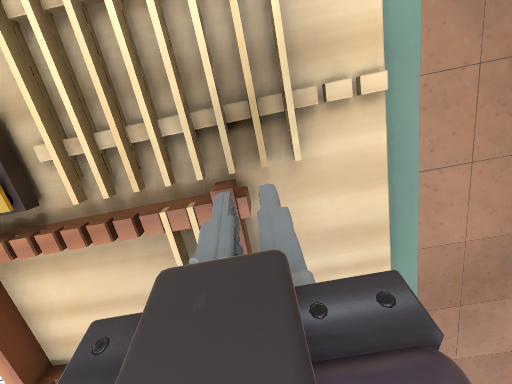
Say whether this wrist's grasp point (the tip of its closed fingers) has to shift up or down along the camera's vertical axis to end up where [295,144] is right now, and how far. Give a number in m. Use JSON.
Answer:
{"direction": "up", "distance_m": 0.046}

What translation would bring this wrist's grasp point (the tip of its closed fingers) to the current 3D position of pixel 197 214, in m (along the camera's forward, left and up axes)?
(0.034, 0.042, -0.009)

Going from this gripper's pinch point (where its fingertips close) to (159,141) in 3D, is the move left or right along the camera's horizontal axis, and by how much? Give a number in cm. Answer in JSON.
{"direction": "left", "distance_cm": 7.2}

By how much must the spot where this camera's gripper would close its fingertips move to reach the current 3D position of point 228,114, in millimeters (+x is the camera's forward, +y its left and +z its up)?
(31, 17, 71)

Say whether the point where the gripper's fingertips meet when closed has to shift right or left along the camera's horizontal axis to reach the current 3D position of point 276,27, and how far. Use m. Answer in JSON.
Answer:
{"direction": "right", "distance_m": 0.019}

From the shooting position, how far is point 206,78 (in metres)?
0.17

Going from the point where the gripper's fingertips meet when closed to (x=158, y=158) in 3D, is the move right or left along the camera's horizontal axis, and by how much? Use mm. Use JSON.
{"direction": "left", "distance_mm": 73}

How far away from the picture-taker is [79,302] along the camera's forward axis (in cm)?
25.5

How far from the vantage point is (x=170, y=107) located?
19.6 centimetres

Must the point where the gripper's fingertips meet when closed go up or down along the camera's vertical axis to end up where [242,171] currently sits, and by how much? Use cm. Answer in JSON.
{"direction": "up", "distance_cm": 2.7}

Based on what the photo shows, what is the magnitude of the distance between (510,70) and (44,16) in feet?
4.70

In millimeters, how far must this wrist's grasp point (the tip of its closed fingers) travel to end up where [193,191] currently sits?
80

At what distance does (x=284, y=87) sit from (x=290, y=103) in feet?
0.04

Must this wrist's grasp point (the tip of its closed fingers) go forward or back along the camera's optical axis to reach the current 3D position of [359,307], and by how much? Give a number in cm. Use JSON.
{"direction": "back", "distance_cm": 9.6}

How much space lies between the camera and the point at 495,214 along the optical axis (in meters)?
1.12

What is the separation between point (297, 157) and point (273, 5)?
0.10 meters

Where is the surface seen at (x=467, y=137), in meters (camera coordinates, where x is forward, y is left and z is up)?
(1.015, -0.905, 0.233)

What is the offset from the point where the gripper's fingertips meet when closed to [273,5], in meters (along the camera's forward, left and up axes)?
(0.000, -0.017, 0.133)

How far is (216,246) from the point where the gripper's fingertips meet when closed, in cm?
5.5

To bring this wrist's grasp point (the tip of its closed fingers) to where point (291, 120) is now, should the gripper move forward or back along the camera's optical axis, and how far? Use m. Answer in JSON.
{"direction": "forward", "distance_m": 0.022}
